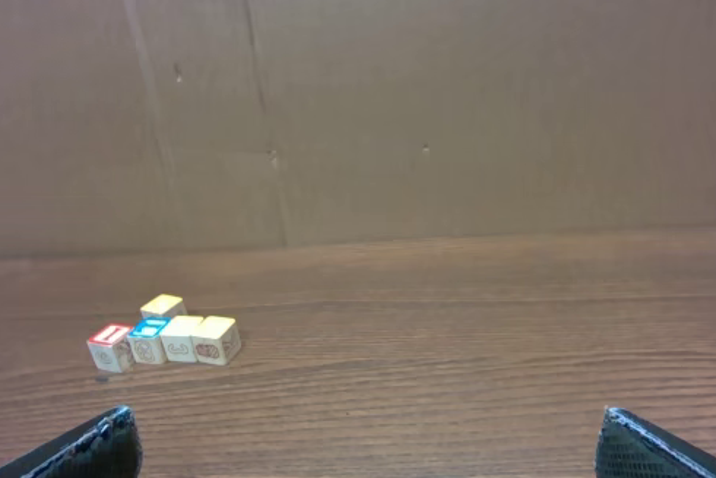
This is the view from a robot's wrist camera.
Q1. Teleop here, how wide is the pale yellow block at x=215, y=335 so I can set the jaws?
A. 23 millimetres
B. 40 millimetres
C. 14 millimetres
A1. B. 40 millimetres

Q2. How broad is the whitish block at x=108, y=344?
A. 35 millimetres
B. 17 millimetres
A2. A. 35 millimetres

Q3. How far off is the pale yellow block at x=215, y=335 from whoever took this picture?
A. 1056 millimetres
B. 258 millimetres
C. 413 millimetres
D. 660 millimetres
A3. C. 413 millimetres

